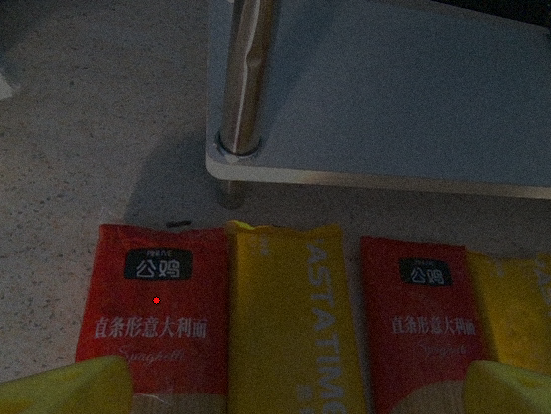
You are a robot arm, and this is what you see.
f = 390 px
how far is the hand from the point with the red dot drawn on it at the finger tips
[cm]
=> It's 15.4 centimeters.
